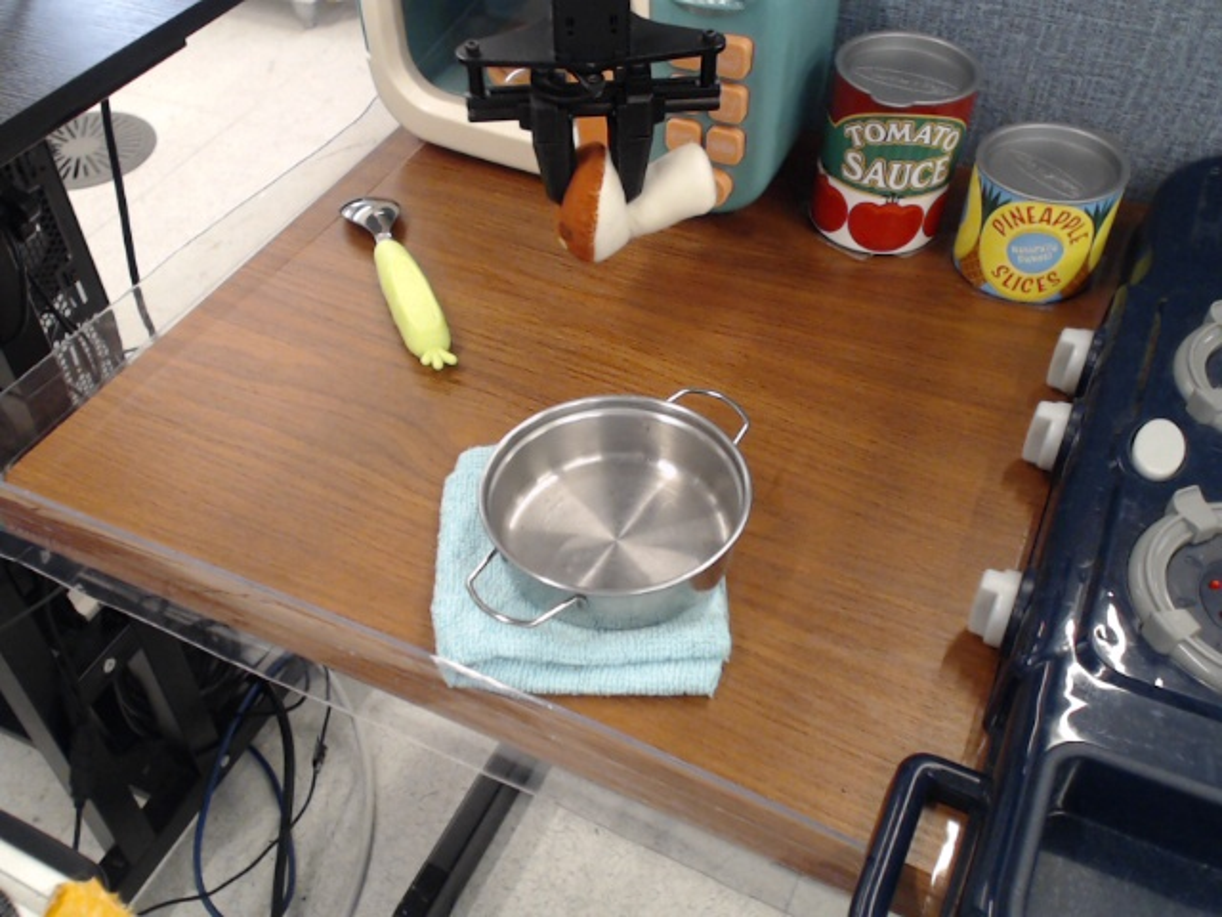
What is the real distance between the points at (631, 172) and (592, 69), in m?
0.049
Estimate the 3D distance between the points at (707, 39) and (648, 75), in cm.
2.6
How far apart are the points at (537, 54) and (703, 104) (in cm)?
6.9
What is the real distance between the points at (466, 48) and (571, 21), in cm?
4.5
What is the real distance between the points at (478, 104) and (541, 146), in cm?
2.9
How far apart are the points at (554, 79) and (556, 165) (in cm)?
3.4
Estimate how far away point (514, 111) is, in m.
0.460
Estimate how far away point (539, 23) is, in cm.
45.9
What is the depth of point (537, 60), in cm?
43.9
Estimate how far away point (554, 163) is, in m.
0.468
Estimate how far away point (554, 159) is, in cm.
46.7
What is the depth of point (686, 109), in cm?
46.5
